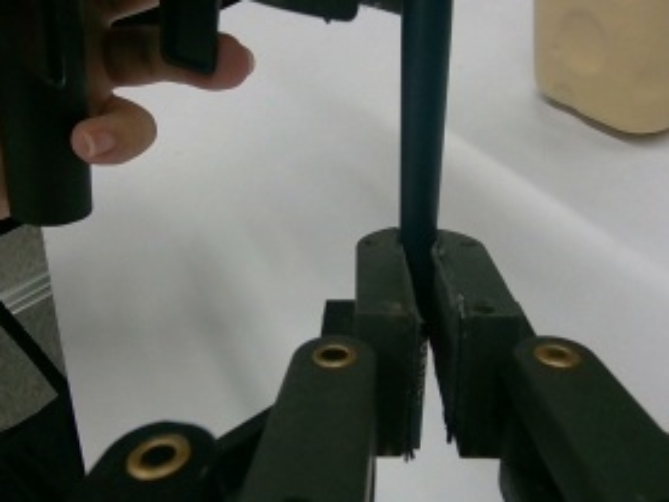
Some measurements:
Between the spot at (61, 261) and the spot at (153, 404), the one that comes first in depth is the spot at (153, 404).
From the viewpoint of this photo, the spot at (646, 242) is 0.200 metres away.
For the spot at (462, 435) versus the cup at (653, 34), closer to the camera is the spot at (462, 435).
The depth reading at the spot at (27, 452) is 0.333 metres.
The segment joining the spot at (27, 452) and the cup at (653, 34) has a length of 0.398 metres.
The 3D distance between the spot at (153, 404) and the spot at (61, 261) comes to 0.125 metres.
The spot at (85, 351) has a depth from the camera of 0.247 metres.
